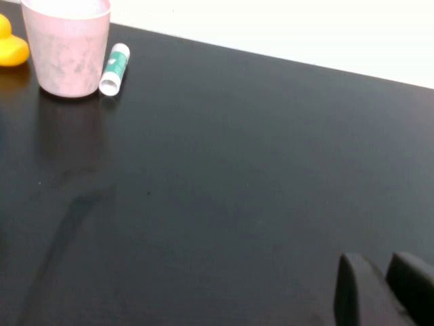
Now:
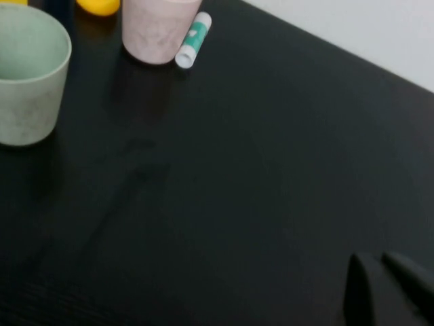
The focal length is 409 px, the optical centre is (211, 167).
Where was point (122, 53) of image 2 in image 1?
[41, 94]
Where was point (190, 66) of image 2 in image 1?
[117, 92]
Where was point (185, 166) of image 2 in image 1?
[134, 180]
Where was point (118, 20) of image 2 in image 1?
[30, 63]
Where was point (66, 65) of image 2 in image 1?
out of view
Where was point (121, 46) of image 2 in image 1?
[38, 87]
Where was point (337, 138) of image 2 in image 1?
[286, 126]
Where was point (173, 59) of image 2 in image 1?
[97, 88]
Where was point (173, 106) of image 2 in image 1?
[108, 129]
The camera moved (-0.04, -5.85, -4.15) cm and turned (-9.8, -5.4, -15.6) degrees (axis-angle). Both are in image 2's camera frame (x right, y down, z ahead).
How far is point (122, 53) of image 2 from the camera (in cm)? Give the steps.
In image 1: (41, 94)
Lens distortion: small
Without the rotation = (41, 94) rotated by (9.8, 5.4, 15.6) degrees = (112, -17)
Shift in y = -17 - 53 = -70 px
Pixels from centre = -17 - 167 = -184 px
Depth = (focal length * move down - pixels from centre * move ahead) / shift = (409 * (-5.85) - (-184) * (-4.15)) / (-70) = (-2392.65 - 763.6) / (-70) = -3156.25 / (-70) = 45.1 cm
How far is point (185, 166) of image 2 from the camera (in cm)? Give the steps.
In image 1: (134, 180)
Lens distortion: small
Without the rotation = (134, 180) rotated by (9.8, 5.4, 15.6) degrees = (181, 95)
Shift in y = 95 - 166 = -71 px
Pixels from centre = 95 - 167 = -72 px
Depth = (focal length * move down - pixels from centre * move ahead) / shift = (409 * (-5.85) - (-72) * (-4.15)) / (-71) = (-2392.65 - 298.8) / (-71) = -2691.45 / (-71) = 37.9 cm
